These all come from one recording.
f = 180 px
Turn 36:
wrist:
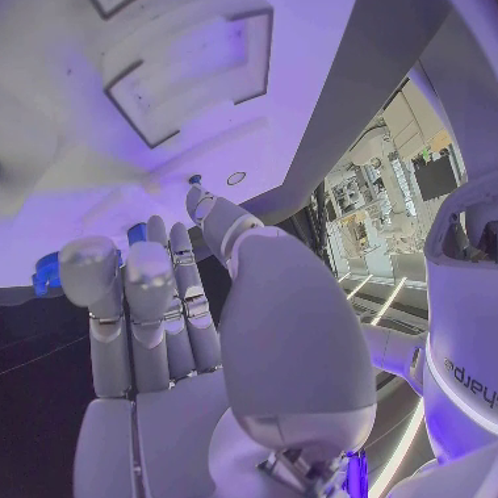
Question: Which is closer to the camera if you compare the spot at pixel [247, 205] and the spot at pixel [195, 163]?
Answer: The spot at pixel [195, 163], I think.

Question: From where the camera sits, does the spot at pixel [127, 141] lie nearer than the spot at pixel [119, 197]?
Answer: Yes.

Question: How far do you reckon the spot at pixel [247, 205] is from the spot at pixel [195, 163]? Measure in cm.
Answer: It's about 18.0 centimetres.

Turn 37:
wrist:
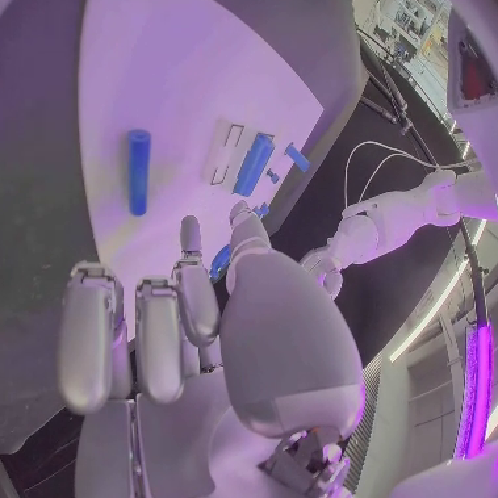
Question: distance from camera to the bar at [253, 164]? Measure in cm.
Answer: The bar at [253, 164] sits about 18.6 centimetres away.

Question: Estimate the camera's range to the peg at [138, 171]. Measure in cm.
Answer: It's 9.2 centimetres away.

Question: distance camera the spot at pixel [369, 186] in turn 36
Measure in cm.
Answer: The camera is 282.3 centimetres from the spot at pixel [369, 186] in turn 36.

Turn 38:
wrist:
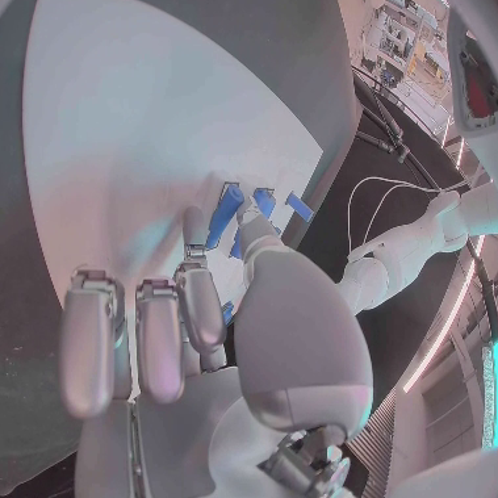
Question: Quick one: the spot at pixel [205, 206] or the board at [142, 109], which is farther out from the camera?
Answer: The spot at pixel [205, 206], it's more distant.

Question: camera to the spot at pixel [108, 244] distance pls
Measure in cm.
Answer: Estimated at 8.2 centimetres.

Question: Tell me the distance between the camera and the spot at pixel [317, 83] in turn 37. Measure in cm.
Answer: 22.8 centimetres from the camera.

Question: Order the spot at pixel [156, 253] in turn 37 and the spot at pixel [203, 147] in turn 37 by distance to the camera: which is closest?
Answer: It's the spot at pixel [203, 147] in turn 37.

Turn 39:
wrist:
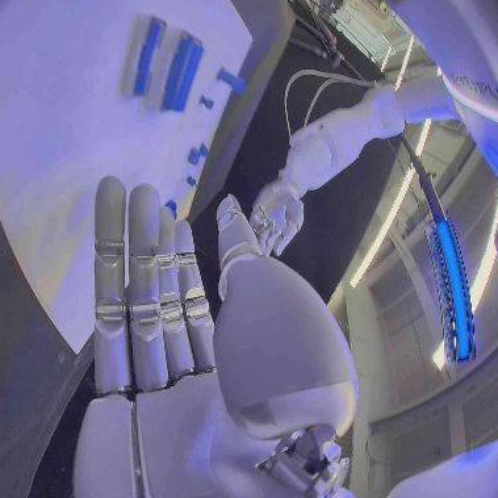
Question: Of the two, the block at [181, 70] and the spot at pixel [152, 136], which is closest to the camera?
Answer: The closer one is the block at [181, 70].

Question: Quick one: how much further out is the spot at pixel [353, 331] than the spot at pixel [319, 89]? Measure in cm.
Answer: About 115.8 centimetres further away.

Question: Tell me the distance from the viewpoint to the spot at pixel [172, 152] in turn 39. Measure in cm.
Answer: I'd say 23.4 centimetres.

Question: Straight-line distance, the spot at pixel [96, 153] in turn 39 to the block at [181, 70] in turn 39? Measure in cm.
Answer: Straight line: 9.7 centimetres.

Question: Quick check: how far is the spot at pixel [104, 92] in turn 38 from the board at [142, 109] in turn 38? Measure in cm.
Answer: That's roughly 2.0 centimetres.

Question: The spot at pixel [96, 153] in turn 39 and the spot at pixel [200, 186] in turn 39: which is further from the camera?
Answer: It would be the spot at pixel [200, 186] in turn 39.

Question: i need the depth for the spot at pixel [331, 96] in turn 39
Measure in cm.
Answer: It's roughly 59.7 centimetres from the lens.

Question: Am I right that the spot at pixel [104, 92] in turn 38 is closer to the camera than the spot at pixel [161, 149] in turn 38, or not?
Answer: Yes.

